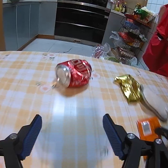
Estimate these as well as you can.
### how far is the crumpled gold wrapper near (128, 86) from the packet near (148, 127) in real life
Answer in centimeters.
roughly 15.0 cm

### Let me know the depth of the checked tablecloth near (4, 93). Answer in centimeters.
roughly 24.4 cm

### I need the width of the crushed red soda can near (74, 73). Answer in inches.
roughly 4.1 in

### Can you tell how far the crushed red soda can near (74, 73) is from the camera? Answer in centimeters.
roughly 27.4 cm

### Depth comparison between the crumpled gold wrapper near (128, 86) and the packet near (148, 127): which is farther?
the crumpled gold wrapper

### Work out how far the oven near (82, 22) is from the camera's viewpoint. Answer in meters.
roughly 1.568 m

